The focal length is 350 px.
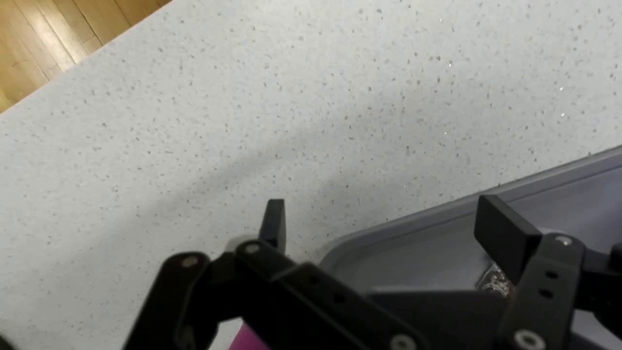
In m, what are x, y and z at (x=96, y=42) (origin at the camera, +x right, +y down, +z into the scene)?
(-0.694, -0.409, 1.130)

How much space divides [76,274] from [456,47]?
37.9cm

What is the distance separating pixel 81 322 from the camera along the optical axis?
0.351m

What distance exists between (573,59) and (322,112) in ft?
0.564

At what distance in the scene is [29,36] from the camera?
115.0 centimetres

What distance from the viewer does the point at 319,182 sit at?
282mm

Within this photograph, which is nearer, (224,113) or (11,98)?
(224,113)

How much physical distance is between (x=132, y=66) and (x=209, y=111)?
2.56 inches

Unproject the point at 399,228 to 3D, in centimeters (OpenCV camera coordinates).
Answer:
(6.5, 4.3, 26.9)

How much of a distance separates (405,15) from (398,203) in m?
0.138

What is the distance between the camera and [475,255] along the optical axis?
0.287 meters

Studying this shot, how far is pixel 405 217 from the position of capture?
10.93 inches

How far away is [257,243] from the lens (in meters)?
0.115

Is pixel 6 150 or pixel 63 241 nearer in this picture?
pixel 6 150

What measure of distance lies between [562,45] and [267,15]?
0.200 metres

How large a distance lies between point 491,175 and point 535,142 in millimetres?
38

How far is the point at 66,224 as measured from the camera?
0.316 metres

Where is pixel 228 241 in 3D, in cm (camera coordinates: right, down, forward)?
(-7.5, 6.1, 30.7)

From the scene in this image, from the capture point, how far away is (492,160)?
10.39 inches

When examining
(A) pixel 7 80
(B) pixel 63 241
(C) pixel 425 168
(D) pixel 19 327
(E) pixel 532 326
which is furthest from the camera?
(A) pixel 7 80

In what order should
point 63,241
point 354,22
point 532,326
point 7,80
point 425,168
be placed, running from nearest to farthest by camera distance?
point 532,326 < point 354,22 < point 425,168 < point 63,241 < point 7,80

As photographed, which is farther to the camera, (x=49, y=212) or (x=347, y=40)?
(x=49, y=212)

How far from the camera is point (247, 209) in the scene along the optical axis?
296 mm
